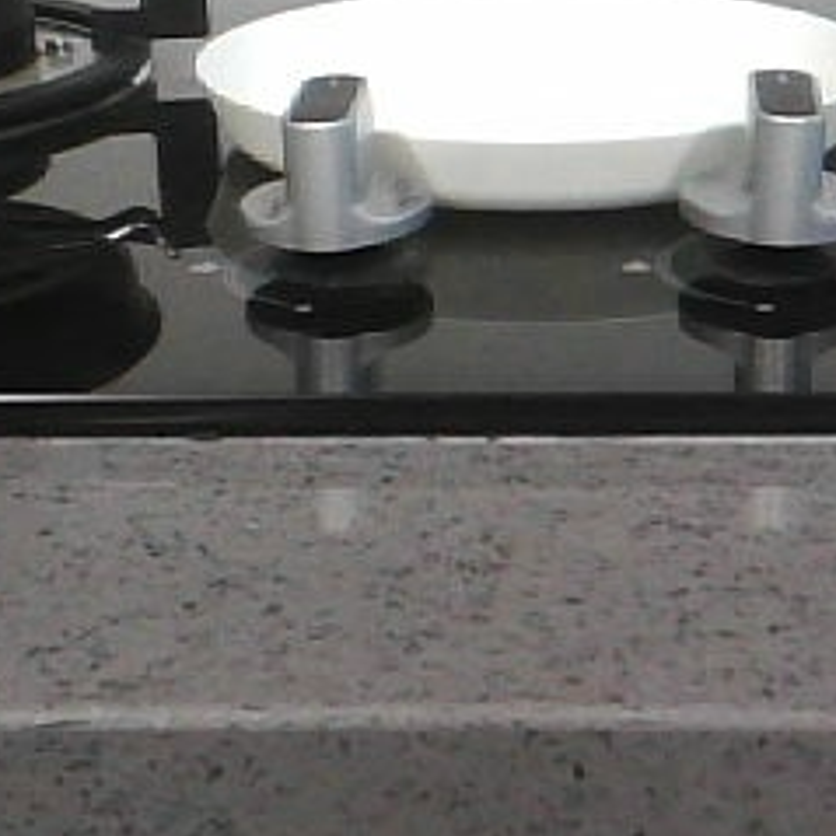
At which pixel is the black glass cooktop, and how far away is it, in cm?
(456, 201), 39.7 cm
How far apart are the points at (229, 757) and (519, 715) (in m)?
0.040
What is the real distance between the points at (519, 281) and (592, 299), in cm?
1.8
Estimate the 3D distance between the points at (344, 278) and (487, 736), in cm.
15.1
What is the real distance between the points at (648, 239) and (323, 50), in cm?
16.7
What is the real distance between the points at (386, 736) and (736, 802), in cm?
4.9
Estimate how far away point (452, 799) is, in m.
0.237
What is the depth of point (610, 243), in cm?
40.0
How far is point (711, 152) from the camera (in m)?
0.393
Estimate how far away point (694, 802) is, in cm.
23.7
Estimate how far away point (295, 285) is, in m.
0.362
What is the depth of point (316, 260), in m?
0.363
